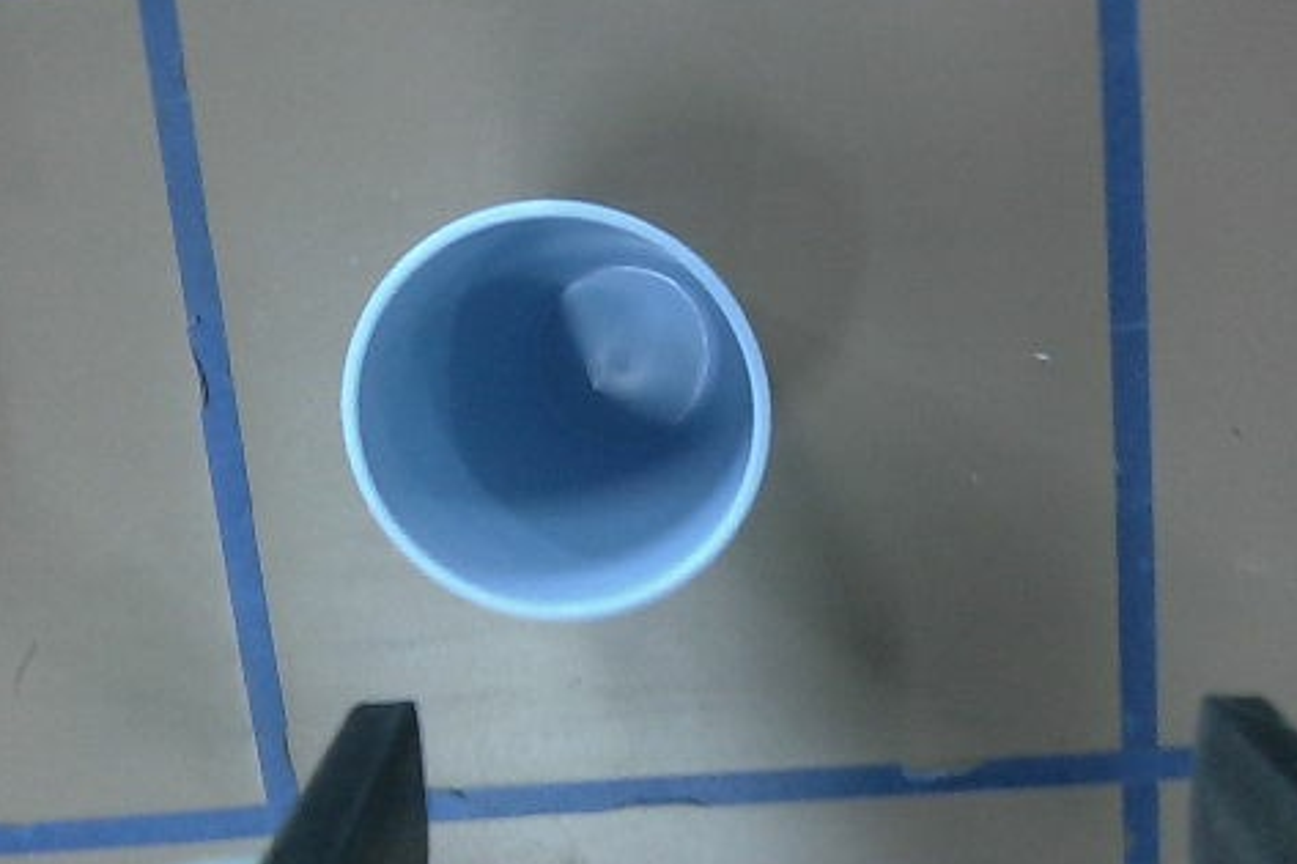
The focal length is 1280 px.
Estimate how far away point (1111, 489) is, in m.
0.334
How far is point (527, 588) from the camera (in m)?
0.248
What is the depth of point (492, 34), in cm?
32.1
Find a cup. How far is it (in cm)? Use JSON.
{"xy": [560, 385], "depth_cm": 33.6}
